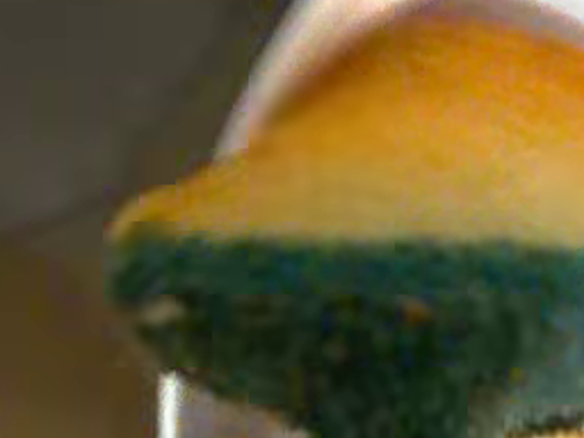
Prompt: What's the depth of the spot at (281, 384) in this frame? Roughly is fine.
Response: 0.07 metres

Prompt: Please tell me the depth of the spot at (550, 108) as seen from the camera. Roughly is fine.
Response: 0.07 metres

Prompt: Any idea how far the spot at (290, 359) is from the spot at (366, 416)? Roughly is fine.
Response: 0.01 metres

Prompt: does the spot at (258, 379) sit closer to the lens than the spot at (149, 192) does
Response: yep

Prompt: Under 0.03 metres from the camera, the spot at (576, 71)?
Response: nope

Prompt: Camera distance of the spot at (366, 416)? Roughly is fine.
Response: 0.07 metres

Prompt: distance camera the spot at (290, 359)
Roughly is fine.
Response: 0.07 metres

